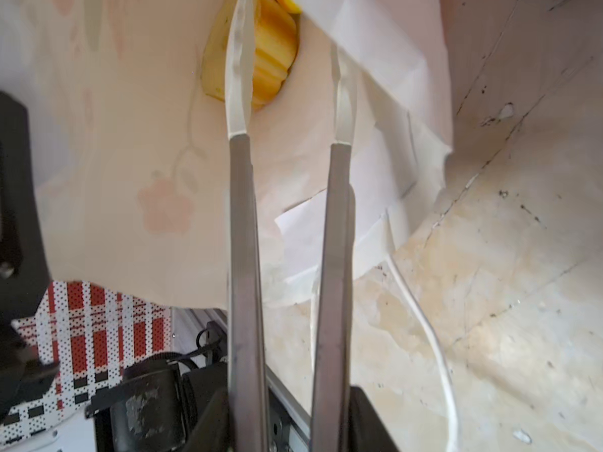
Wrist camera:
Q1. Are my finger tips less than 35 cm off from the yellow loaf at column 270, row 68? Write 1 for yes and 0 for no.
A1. 1

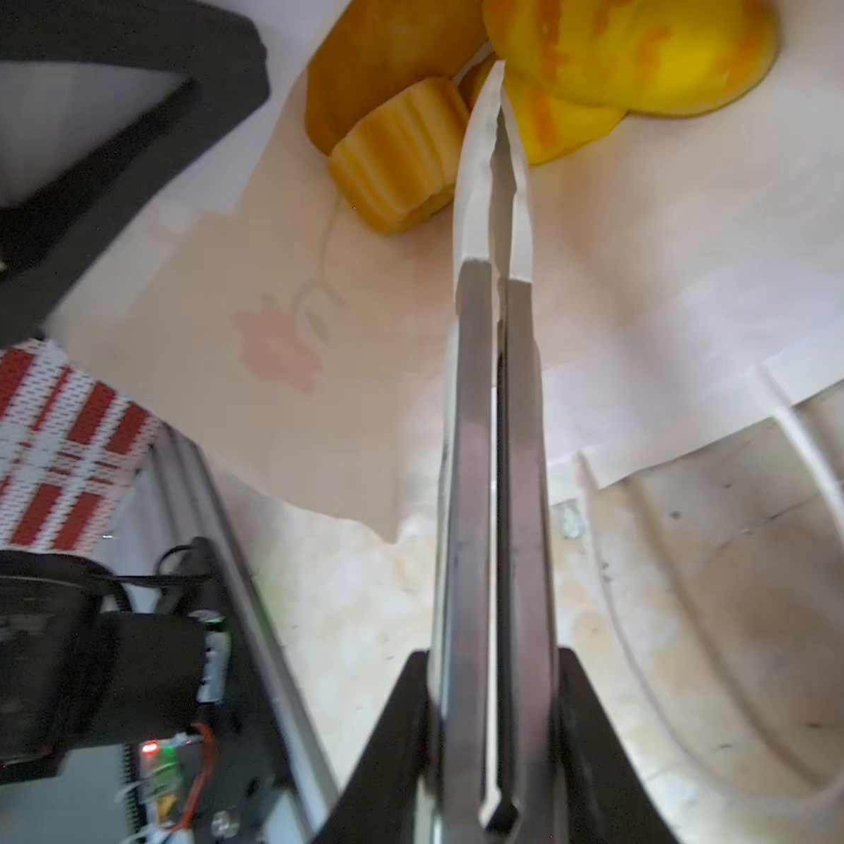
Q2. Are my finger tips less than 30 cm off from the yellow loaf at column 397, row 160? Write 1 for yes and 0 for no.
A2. 1

